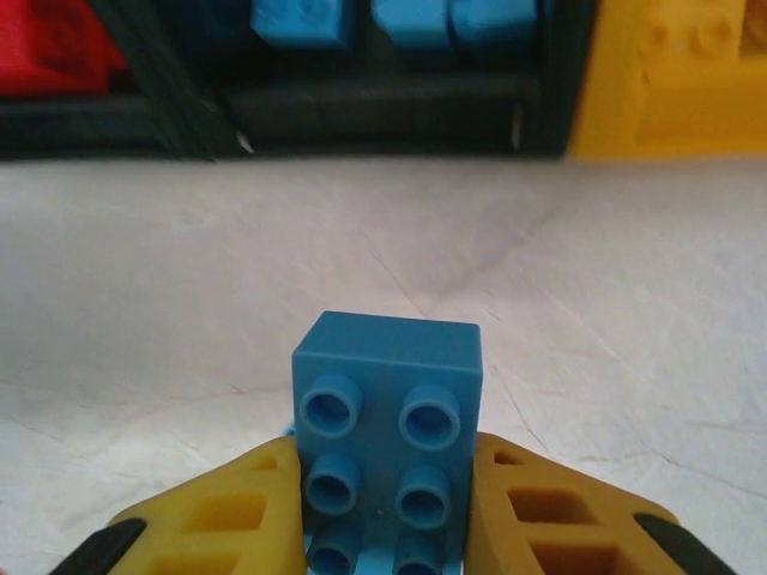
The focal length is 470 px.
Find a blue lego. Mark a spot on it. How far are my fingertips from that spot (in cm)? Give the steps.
Where the fingertips would meet: pixel (385, 466), depth ~ 9.3 cm
Blue lego: pixel (387, 388), depth ~ 7.6 cm
Forward = object depth - fingertip depth = 7.6 - 9.3 = -1.7 cm
Right of the fingertips ~ 0.0 cm
Down from the fingertips ~ -1.9 cm
Distance = sqrt(forward**2 + right**2 + down**2) = sqrt((-1.7)**2 + 0.0**2 + (-1.9)**2) = 2.5 cm
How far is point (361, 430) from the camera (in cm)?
7.9
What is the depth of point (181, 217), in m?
0.211
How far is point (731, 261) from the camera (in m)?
0.158
